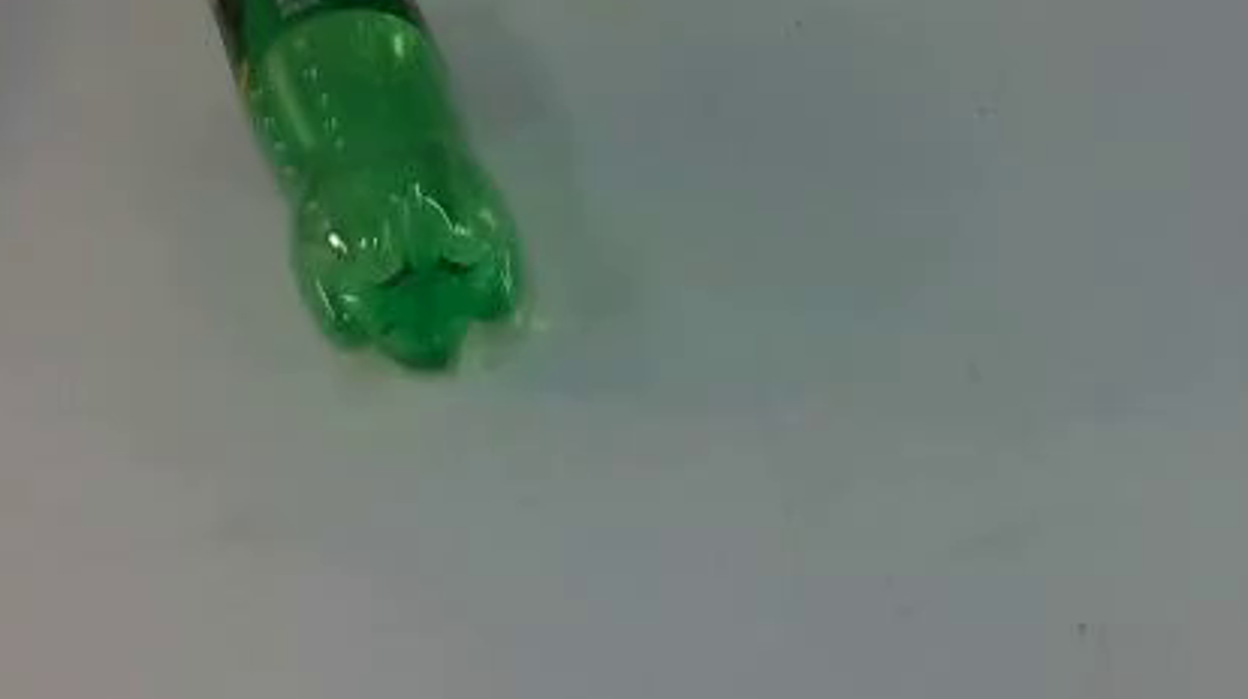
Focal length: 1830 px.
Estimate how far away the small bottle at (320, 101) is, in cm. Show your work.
Real size ≈ 5.8 cm
Opposite edges: (254, 130), (437, 52)
Size in pixels = √((437 − 254)² + (130 − 52)²) = 199 px
Depth = focal length × real size / size in pixels = 1830 × 5.8 / 199 = 53.3 cm
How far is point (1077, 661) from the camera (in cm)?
46.0
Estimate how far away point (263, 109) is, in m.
0.542
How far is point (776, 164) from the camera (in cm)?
58.0
